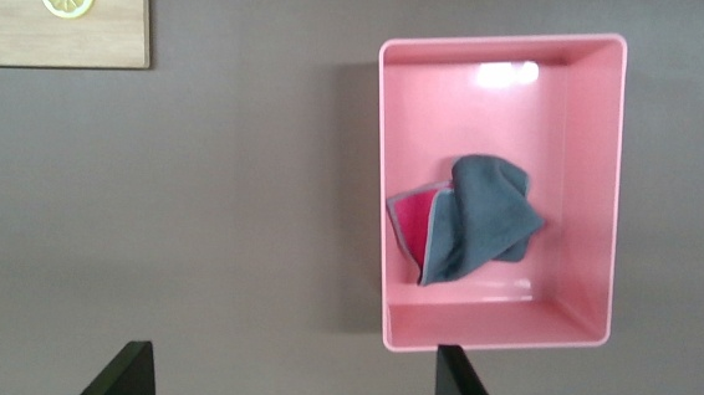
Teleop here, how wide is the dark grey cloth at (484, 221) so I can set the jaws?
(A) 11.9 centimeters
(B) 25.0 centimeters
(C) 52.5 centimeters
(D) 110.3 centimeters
A
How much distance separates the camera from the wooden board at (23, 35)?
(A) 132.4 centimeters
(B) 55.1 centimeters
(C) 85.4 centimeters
B
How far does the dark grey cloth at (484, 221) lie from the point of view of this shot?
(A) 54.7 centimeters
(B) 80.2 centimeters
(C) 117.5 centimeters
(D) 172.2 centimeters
A
